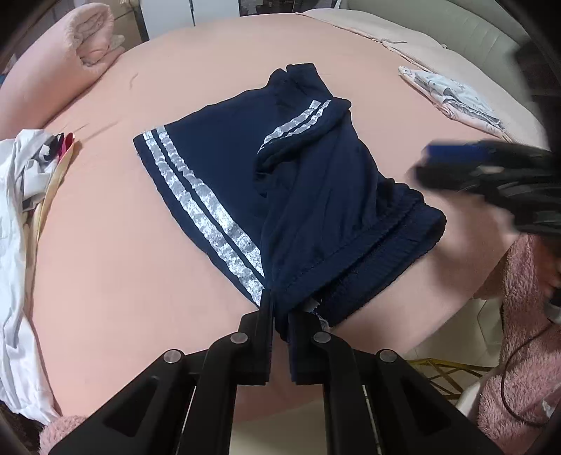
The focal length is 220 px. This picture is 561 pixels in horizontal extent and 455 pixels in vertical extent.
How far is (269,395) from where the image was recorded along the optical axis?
9.8 centimetres

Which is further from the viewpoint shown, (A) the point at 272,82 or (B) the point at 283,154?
(A) the point at 272,82

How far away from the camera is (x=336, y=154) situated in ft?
0.505

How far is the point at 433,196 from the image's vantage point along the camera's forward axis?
15.3 centimetres

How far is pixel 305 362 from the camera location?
0.067 m

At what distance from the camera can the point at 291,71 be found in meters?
0.203

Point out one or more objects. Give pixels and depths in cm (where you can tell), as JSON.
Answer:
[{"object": "folded light printed garment", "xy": [452, 95]}, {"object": "rolled pink blanket", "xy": [70, 60]}, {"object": "pink bed", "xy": [140, 280], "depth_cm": 12.4}, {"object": "pink fluffy sleeve", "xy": [526, 333]}]

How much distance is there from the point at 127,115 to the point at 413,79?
18.83 inches

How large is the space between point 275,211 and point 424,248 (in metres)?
0.107

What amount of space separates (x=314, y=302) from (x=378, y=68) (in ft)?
1.354

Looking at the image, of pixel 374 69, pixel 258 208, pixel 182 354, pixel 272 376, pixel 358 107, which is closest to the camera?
pixel 182 354

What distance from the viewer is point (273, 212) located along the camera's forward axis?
13.8cm

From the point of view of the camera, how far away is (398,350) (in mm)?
106

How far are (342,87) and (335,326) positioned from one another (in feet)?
0.894

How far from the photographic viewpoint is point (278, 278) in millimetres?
119

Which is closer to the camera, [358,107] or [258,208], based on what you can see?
[258,208]

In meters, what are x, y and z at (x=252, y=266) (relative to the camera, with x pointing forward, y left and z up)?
(0.128, 0.015, -0.017)

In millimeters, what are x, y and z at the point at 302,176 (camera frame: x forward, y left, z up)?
(147, -18, 43)
